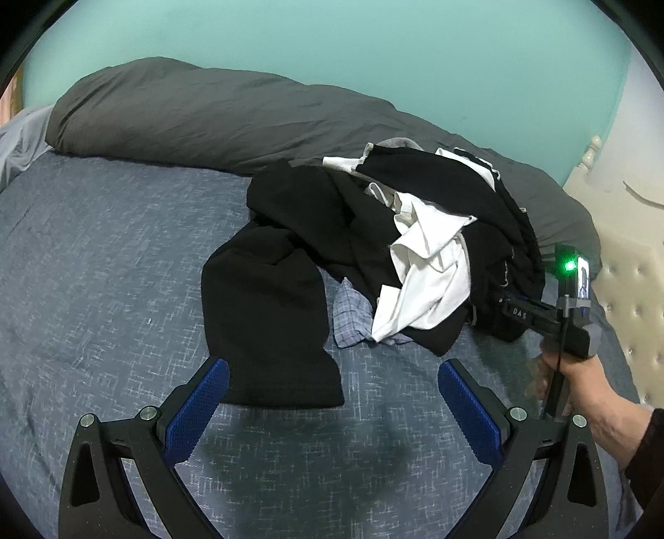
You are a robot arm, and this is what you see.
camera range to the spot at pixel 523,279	331 millimeters.
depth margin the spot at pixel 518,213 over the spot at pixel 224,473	223 millimeters.
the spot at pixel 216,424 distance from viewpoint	161 millimeters.
